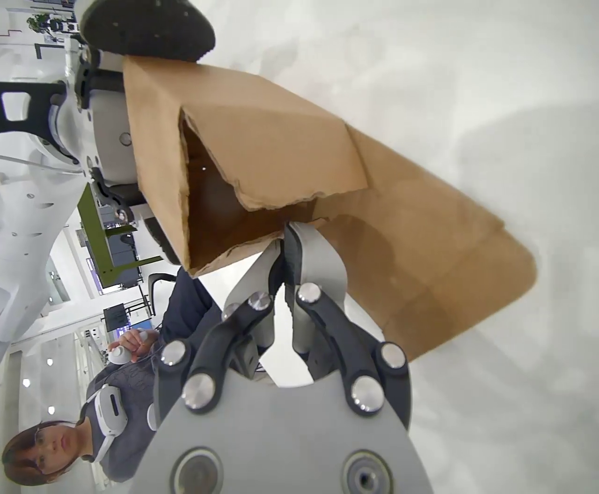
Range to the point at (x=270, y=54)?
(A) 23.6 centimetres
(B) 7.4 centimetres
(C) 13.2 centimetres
C
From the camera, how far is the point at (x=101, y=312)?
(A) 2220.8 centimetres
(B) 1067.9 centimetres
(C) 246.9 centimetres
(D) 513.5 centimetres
D
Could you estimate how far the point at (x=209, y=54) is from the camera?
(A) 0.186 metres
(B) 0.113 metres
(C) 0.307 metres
A
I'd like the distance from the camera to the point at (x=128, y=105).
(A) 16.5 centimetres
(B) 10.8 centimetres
B
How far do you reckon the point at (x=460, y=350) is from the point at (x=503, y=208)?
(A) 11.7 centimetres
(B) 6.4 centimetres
B
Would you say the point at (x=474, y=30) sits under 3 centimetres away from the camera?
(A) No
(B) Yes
A
